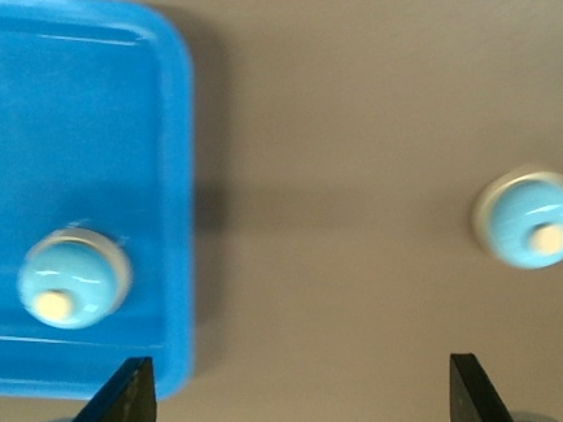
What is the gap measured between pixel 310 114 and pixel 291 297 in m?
0.134

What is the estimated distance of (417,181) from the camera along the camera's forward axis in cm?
32.5

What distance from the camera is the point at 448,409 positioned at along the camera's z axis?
15.60 inches

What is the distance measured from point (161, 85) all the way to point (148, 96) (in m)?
0.036

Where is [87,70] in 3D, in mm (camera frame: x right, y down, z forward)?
(-116, -85, 310)

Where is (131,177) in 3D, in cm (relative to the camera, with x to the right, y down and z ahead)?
(-9.6, -2.2, 33.6)

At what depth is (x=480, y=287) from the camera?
353mm

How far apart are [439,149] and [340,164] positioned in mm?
65

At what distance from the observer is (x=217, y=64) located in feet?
1.005

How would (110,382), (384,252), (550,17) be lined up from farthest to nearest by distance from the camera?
(384,252)
(550,17)
(110,382)

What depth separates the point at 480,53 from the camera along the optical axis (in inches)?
11.45

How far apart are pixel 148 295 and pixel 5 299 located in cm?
10.2

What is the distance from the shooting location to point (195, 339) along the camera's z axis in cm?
38.6

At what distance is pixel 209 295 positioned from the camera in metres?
0.370

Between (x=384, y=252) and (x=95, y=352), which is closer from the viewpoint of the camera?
(x=384, y=252)

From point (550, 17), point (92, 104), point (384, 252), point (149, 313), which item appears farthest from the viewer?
point (149, 313)

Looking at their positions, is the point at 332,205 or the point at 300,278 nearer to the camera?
the point at 332,205

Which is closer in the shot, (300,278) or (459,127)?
(459,127)

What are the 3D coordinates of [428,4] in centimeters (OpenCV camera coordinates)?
(8.7, -12.2, 28.3)

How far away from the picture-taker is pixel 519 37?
28.5 cm

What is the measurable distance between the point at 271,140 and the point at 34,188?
0.159 metres

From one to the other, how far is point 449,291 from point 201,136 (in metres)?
0.204

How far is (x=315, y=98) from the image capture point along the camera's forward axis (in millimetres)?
310
